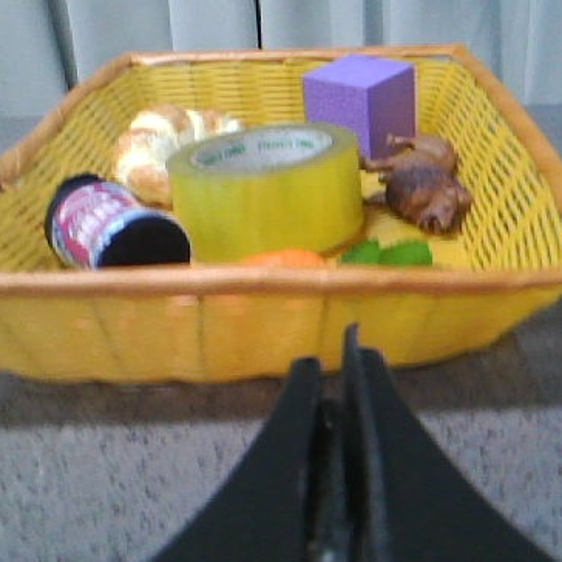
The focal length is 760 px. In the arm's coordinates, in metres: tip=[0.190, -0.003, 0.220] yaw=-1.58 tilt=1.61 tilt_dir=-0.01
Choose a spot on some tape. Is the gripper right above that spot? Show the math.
Tape: at (264, 186)
Spot straight below the gripper: below the picture
Offset right in the picture ≈ -0.039 m
Offset up in the picture ≈ 0.276 m
Picture right, in the arm's axes = (cos(yaw), sin(yaw)) = (cos(-1.58), sin(-1.58)) = (-0.009, -1.000)
Picture up, in the arm's axes = (-sin(yaw), cos(yaw)) = (1.000, -0.009)
Move = offset right * picture right + offset up * picture up = -0.039 * (-0.009, -1.000) + 0.276 * (1.000, -0.009) = (0.276, 0.037) m
Target = tip + move = (0.190, -0.003) + (0.276, 0.037) = (0.466, 0.034) m
Distance to move = sqrt(0.276^2 + 0.037^2) = 0.278 m
Lined up (within 0.02 m)? 0.278 >= 0.02, so no
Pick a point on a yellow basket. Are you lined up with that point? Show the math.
Yellow basket: at (220, 323)
Spot straight below the gripper: below the picture
Offset right in the picture ≈ -0.045 m
Offset up in the picture ≈ 0.151 m
Picture right, in the arm's axes = (cos(yaw), sin(yaw)) = (cos(-1.58), sin(-1.58)) = (-0.009, -1.000)
Picture up, in the arm's axes = (-sin(yaw), cos(yaw)) = (1.000, -0.009)
Move = offset right * picture right + offset up * picture up = -0.045 * (-0.009, -1.000) + 0.151 * (1.000, -0.009) = (0.151, 0.044) m
Target = tip + move = (0.190, -0.003) + (0.151, 0.044) = (0.341, 0.041) m
Distance to move = sqrt(0.151^2 + 0.044^2) = 0.157 m
Lined up (within 0.02 m)? 0.157 >= 0.02, so no
